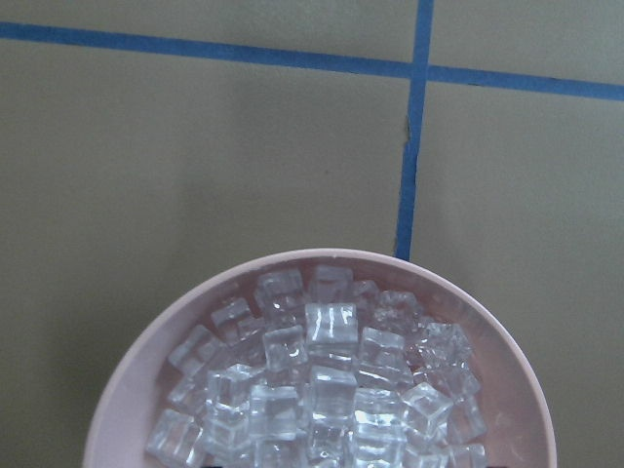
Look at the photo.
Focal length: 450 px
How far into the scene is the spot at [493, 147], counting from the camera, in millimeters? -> Roughly 291 mm.
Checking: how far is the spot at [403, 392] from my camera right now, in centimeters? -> 23.5 cm or so.
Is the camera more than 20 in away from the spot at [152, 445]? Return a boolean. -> false
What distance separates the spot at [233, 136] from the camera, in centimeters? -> It's roughly 28.1 cm from the lens.
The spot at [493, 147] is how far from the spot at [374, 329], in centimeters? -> ~14.5 cm
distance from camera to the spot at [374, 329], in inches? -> 9.4 in or so.
